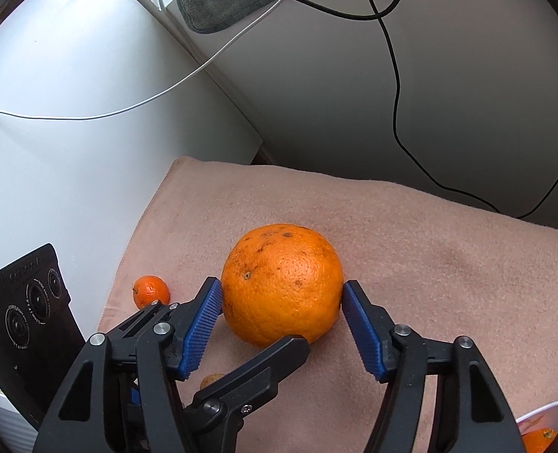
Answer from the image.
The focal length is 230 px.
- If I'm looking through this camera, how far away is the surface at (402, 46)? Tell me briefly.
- The surface at (402, 46) sits about 138 millimetres away.
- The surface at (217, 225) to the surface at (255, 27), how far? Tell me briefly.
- roughly 225 millimetres
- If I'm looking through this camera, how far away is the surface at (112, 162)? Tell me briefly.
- It's about 229 millimetres away.
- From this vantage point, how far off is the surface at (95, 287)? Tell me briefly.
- It's about 235 millimetres away.
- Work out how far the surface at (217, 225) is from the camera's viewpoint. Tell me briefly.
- About 211 millimetres.
